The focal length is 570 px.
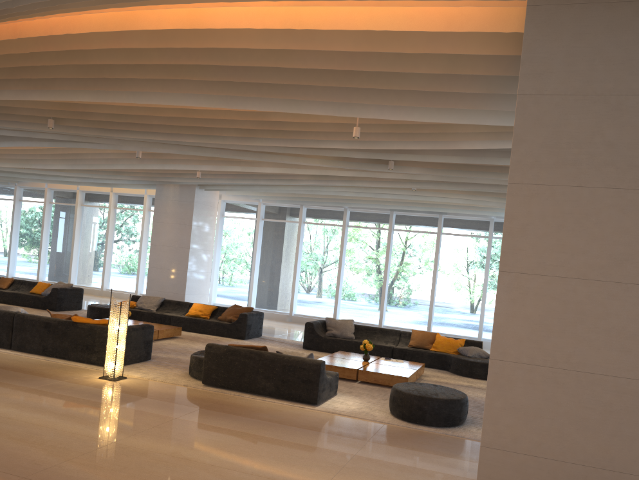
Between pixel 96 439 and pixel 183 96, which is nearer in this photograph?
pixel 96 439

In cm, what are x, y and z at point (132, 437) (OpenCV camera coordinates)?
(-175, 185, 531)

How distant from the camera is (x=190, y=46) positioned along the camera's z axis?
591 cm

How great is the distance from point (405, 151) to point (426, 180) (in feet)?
8.20

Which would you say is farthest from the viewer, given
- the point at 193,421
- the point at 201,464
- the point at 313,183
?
the point at 313,183

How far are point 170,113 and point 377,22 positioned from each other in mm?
4390

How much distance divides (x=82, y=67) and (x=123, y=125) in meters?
2.36

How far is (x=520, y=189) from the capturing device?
13.1 feet

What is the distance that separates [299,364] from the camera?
7.16m

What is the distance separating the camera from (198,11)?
18.5 feet

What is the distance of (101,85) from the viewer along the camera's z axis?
695cm

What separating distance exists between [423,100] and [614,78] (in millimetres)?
2521

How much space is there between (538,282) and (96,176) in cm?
1399

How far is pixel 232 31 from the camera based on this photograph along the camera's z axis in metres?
5.80

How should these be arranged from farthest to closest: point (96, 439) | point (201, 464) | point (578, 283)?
point (96, 439) > point (201, 464) > point (578, 283)

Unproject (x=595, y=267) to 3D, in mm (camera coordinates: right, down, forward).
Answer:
(1863, 182, 3798)

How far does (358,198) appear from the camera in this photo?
1561 cm

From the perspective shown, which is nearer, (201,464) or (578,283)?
(578,283)

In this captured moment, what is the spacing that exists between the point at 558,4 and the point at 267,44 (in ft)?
9.06

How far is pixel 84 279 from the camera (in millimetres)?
19855

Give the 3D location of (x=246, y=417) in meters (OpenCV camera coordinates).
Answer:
(-0.82, 1.99, 6.33)

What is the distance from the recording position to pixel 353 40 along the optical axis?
5.52m
